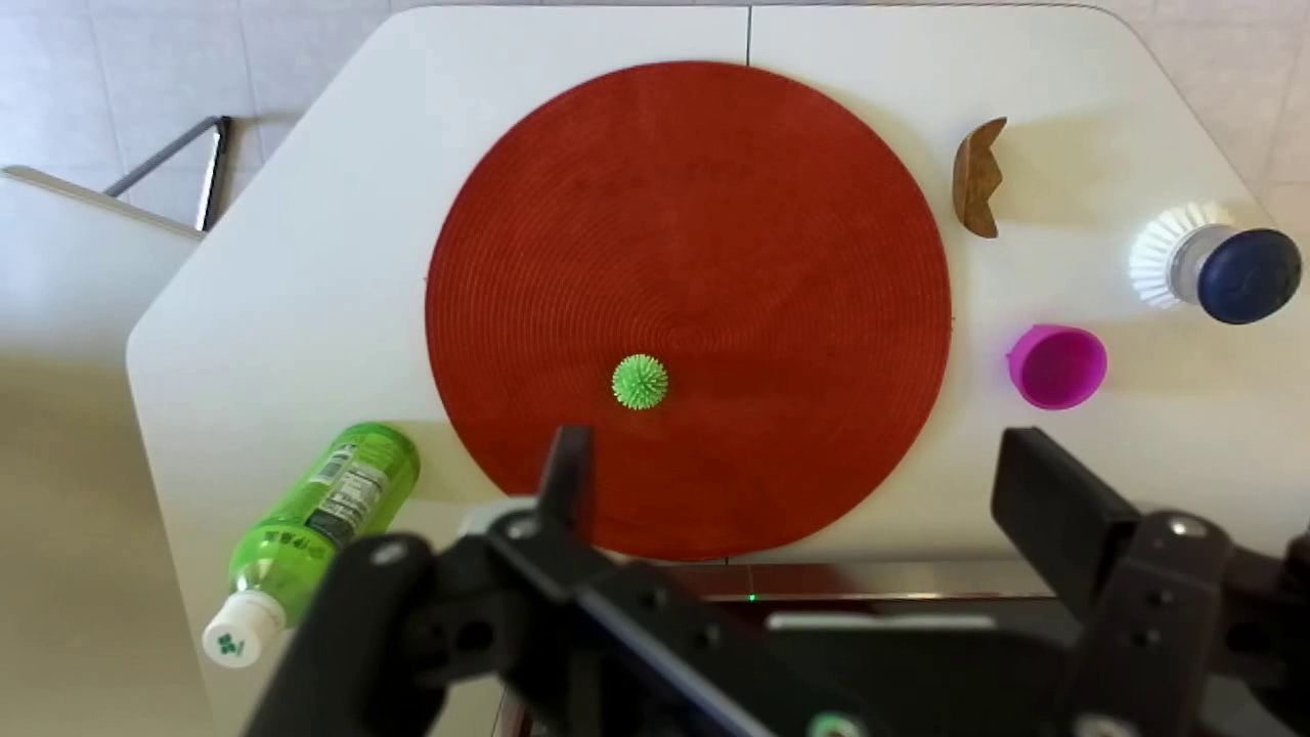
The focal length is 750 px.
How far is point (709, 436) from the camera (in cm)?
56.4
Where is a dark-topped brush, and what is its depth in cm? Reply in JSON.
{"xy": [1245, 271], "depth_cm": 42.6}
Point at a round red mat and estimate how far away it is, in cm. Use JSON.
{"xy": [696, 205], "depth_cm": 50.9}
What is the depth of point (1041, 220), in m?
0.510
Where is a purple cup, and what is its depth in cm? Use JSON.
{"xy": [1059, 366], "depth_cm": 52.5}
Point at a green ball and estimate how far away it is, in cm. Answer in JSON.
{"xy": [640, 383], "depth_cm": 51.4}
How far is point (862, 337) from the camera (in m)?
0.537
